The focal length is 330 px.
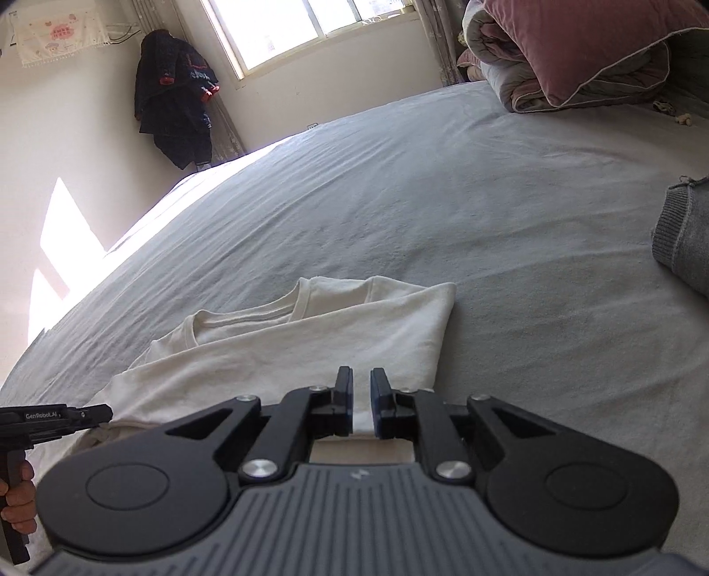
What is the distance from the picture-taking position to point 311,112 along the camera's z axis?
2105mm

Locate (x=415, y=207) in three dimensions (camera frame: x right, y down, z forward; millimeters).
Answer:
(68, -101, 373)

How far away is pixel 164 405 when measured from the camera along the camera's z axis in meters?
0.245

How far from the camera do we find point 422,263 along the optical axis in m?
0.290

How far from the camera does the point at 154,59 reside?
153.9 centimetres

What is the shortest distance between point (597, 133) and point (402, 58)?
1.895 m

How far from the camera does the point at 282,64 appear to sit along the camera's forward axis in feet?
6.218

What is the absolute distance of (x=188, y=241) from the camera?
24.73 inches

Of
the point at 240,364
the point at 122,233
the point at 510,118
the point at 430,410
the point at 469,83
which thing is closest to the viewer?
the point at 430,410

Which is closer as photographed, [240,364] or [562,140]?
[240,364]

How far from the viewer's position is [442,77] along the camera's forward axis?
1.677 metres

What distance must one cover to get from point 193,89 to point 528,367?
8.063ft

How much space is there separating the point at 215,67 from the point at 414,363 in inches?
106.29

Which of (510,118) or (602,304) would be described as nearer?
(602,304)

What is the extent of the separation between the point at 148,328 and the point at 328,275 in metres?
0.286

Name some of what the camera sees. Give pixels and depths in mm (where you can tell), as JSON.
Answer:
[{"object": "grey knitted garment", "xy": [687, 239]}, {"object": "dark jacket", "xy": [177, 98], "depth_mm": 1708}, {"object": "shirt", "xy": [310, 346], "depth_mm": 242}]

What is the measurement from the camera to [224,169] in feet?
4.201

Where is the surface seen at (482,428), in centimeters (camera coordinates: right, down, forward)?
(3.1, 3.4, 7.4)
